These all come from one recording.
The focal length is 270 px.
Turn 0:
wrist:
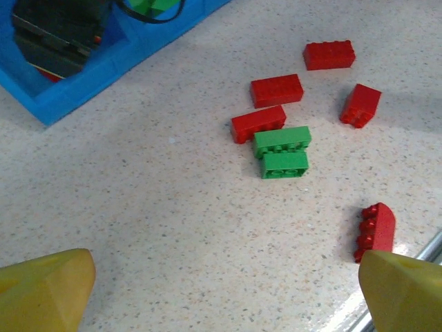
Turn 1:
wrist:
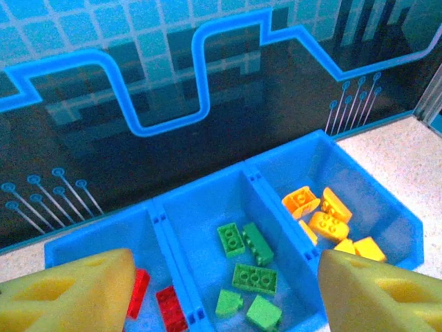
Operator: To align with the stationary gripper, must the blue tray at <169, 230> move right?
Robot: yes
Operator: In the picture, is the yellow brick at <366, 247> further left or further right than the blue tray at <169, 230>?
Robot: right
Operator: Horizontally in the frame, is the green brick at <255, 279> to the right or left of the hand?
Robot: right
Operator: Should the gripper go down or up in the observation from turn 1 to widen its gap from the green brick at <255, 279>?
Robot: up
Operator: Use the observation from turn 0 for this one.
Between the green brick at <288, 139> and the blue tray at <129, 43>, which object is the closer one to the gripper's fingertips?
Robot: the green brick
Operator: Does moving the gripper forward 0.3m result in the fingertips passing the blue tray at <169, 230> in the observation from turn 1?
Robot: yes
